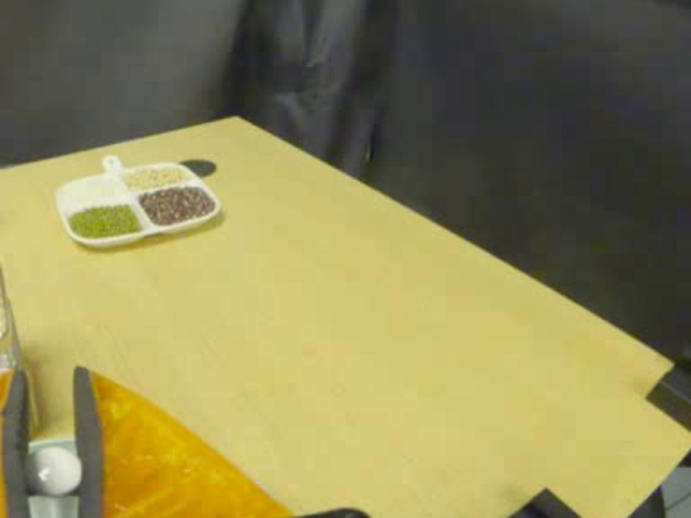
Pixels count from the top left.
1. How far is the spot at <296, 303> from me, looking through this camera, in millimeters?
476
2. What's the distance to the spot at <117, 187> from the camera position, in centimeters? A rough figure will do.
59
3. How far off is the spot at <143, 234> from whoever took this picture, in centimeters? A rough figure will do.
53
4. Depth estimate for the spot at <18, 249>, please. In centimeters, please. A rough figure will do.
50
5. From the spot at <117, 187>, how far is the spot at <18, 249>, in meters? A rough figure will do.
0.14
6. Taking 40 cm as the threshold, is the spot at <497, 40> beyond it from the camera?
Yes
